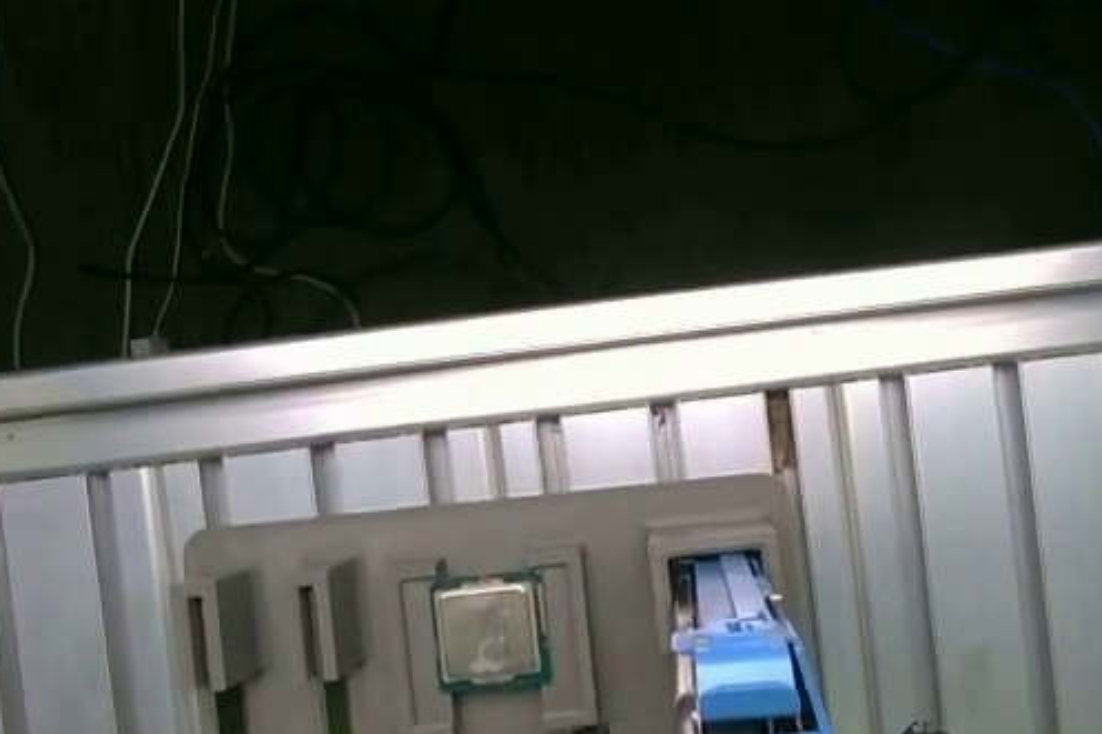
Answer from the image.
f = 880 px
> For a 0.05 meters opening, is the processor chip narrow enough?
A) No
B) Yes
B)
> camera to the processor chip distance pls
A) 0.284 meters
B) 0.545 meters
A)
